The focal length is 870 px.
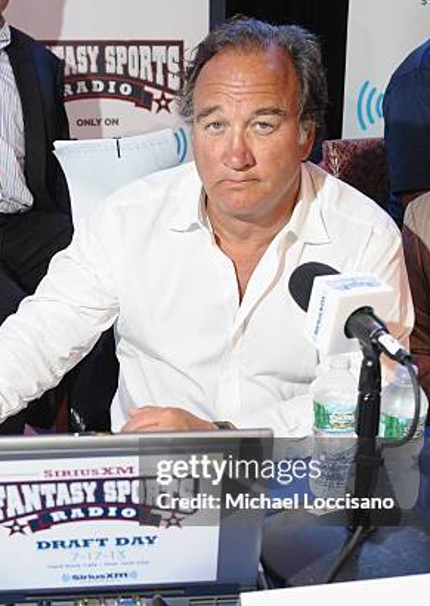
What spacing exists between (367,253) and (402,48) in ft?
9.50

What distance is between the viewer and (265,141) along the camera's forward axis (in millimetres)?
1595

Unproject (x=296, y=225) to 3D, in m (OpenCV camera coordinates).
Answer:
(0.16, -0.15, 1.72)

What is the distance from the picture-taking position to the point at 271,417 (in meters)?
1.52

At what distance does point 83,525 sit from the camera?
957 mm

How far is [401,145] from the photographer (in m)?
3.45

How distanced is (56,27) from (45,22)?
54 millimetres

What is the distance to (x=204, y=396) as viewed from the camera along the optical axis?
175cm

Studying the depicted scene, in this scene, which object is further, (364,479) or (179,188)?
(179,188)

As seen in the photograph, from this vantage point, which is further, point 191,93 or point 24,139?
point 24,139

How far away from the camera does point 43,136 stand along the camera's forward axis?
332 cm

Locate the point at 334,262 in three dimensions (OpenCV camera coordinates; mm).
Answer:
(233, -79, 1718)

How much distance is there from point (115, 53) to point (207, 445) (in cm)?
332

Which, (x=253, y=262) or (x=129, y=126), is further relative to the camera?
(x=129, y=126)

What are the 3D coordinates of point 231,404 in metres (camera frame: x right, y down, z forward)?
(0.03, 0.20, 1.74)

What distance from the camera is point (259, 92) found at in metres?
1.57

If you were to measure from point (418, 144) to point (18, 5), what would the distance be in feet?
5.88

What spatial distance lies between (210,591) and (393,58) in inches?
147

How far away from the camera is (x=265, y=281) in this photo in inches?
66.2

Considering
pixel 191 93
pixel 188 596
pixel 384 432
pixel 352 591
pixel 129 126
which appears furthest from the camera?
pixel 129 126

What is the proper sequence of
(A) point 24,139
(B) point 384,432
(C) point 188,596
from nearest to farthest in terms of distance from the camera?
(C) point 188,596
(B) point 384,432
(A) point 24,139

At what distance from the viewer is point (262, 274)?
66.3 inches

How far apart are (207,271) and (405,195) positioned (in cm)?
192
